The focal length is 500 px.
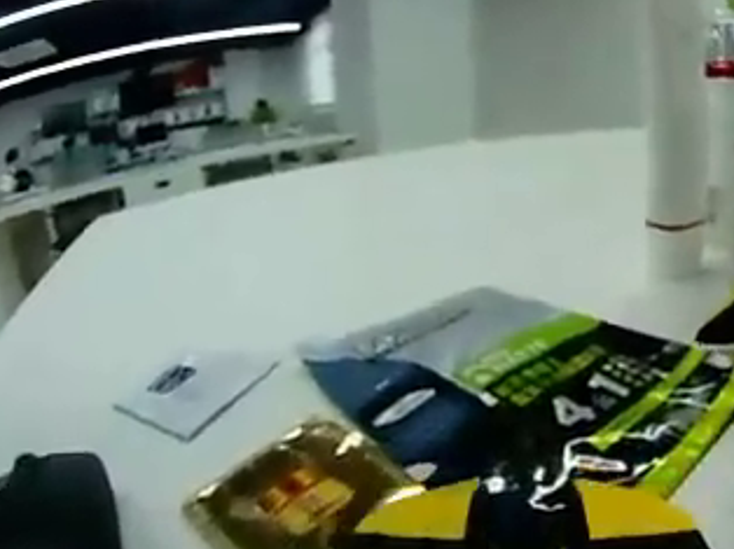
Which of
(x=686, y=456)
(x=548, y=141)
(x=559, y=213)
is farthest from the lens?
(x=548, y=141)

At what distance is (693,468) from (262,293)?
0.269 meters

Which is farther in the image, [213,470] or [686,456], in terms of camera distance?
[213,470]

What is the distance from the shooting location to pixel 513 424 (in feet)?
0.500

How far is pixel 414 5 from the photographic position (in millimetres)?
2569

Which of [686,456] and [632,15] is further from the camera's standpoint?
[632,15]

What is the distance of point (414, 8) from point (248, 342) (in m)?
2.807

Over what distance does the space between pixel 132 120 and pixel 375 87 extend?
3.252 m

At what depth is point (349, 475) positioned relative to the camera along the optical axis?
0.146 m

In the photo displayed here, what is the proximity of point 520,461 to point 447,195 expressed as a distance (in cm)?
43.8

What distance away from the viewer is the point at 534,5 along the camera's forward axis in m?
2.976

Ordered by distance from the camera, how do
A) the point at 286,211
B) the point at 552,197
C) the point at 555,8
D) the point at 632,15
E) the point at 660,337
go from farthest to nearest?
the point at 555,8
the point at 632,15
the point at 286,211
the point at 552,197
the point at 660,337

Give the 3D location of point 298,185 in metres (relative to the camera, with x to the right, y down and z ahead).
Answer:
(-0.116, -0.140, 0.794)

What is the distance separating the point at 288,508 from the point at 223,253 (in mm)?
337

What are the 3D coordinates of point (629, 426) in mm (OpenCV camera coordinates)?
(80, 50, 135)

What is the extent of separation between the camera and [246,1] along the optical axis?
15.910 ft

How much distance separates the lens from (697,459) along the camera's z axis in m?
0.114

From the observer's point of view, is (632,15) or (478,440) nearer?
(478,440)

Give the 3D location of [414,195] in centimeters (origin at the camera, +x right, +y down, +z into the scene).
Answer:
(5.4, -9.2, 56.9)

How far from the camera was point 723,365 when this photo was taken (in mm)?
149

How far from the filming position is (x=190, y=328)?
0.282 m

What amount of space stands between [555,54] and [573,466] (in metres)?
3.406

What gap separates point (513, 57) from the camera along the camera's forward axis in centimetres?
330.2
